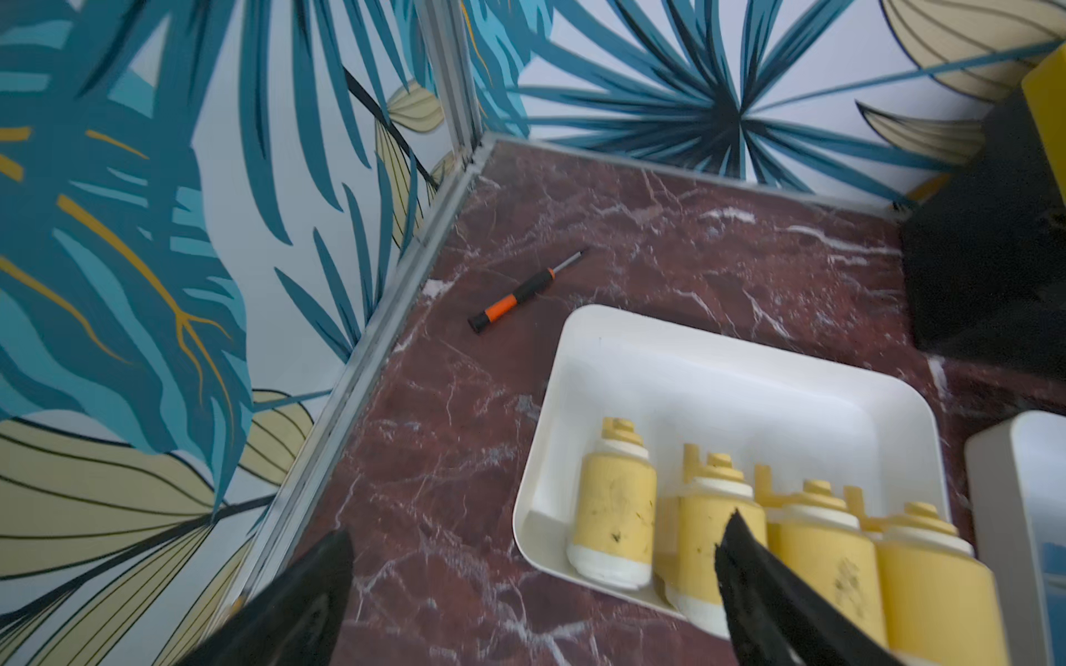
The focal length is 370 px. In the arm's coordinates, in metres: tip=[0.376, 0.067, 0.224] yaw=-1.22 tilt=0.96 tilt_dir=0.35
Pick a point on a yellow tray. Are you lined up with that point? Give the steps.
Yellow tray: pixel (540, 529)
Spot straight below the gripper: (531, 543)
Error right in the picture: about 0.006 m
Error up in the picture: about 0.008 m
Picture right, in the arm's axes = (cos(yaw), sin(yaw)) = (cos(-1.22), sin(-1.22)) = (0.344, -0.939)
Picture up, in the arm's axes = (-sin(yaw), cos(yaw)) = (0.939, 0.344)
Move = error right * picture right + error up * picture up = 0.006 * (0.344, -0.939) + 0.008 * (0.939, 0.344) = (0.010, -0.003) m
Target = tip + move = (0.376, 0.067) + (0.010, -0.003) = (0.386, 0.064) m
Length of the move = sqrt(0.010^2 + (-0.003)^2) = 0.010 m
Lined up (within 0.02 m)? 0.010 < 0.02, so yes
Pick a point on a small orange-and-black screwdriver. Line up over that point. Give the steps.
Small orange-and-black screwdriver: pixel (520, 294)
Spot straight below the gripper: (531, 543)
Error right in the picture: about -0.011 m
Error up in the picture: about 0.198 m
Picture right, in the arm's axes = (cos(yaw), sin(yaw)) = (cos(-1.22), sin(-1.22)) = (0.344, -0.939)
Picture up, in the arm's axes = (-sin(yaw), cos(yaw)) = (0.939, 0.344)
Move = error right * picture right + error up * picture up = -0.011 * (0.344, -0.939) + 0.198 * (0.939, 0.344) = (0.182, 0.078) m
Target = tip + move = (0.376, 0.067) + (0.182, 0.078) = (0.558, 0.145) m
Length of the move = sqrt(0.182^2 + 0.078^2) = 0.198 m
Lined up before moving (within 0.02 m)? 0.198 >= 0.02, so no
